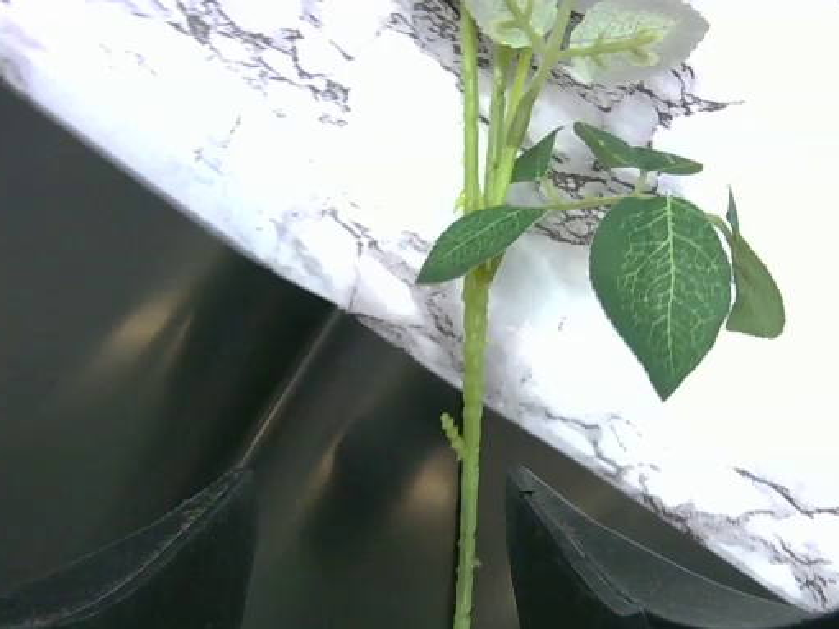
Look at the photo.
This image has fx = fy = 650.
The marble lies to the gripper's left.
